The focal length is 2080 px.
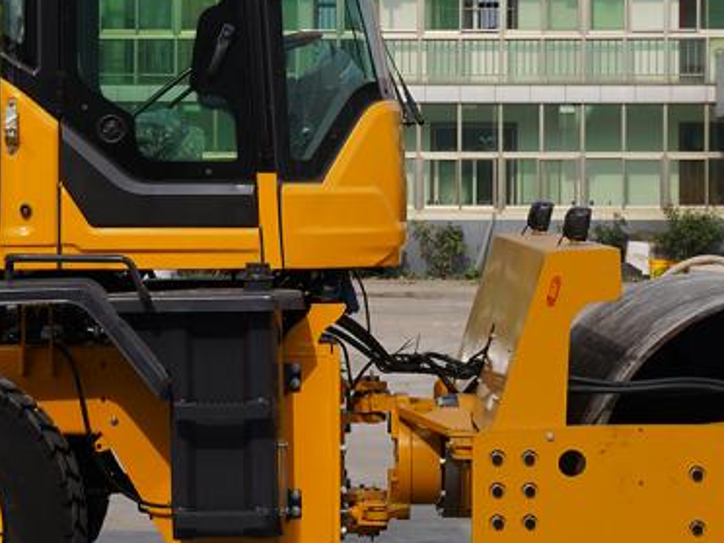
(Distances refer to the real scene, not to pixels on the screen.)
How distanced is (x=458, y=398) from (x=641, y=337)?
1133 millimetres

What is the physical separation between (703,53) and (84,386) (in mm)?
38330

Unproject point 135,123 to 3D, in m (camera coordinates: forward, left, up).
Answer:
(7.15, 0.78, 0.51)

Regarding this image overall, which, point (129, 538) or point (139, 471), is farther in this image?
point (129, 538)

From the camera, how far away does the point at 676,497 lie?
273 inches

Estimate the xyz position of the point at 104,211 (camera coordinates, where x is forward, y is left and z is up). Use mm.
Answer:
(7127, 886, 207)

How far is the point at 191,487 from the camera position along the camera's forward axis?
7003 millimetres

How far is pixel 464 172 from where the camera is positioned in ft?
145

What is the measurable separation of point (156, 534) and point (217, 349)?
3.56 m

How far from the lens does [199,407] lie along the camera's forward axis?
6989mm

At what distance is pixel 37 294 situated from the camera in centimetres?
690

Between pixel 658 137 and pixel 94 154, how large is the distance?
3812cm

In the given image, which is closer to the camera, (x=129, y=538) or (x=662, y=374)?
(x=662, y=374)

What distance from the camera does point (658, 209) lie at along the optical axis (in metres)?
44.2

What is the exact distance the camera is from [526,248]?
775 cm

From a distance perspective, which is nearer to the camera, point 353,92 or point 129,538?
point 353,92

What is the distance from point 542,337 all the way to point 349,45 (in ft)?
4.10

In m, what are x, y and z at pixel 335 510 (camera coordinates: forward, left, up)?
(7.19, 0.09, -0.82)

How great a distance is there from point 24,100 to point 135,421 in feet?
3.88

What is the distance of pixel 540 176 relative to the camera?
145 feet

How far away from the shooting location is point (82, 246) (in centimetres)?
712
